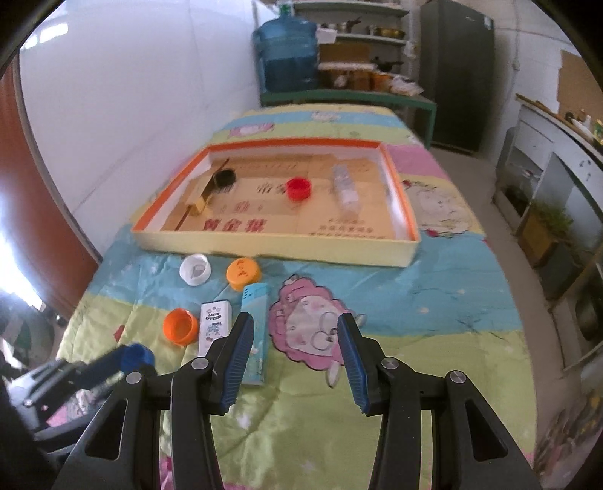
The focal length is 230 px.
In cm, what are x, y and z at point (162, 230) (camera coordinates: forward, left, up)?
(26.0, 17.1, 3.6)

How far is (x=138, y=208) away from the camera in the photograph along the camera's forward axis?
31.4 centimetres

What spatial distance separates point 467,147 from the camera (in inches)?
60.89

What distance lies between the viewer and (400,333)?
6.25 inches

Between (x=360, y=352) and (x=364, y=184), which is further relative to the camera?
(x=364, y=184)

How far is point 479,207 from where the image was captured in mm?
1065

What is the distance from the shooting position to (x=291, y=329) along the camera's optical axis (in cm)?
16.9

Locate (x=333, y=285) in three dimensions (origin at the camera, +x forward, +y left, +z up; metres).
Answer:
(0.191, -0.030, -0.023)

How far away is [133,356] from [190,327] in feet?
0.184

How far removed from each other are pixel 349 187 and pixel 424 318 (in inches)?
6.28

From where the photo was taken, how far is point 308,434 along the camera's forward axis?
117mm

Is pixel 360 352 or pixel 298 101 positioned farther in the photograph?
pixel 298 101

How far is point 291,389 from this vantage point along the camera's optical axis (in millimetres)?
140

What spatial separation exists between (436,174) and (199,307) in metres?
0.381

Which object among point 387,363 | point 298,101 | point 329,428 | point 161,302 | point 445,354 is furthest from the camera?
point 298,101

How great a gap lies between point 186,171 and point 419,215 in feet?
1.086

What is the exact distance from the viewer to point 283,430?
12.0cm
